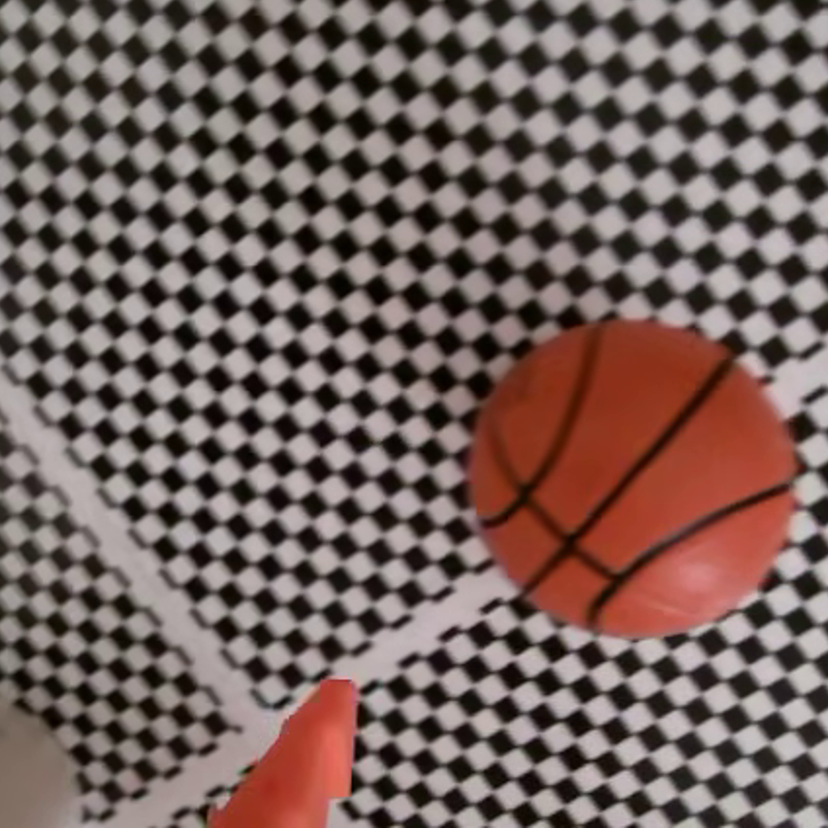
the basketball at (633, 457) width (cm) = 5.8
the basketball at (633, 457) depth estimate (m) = 0.115
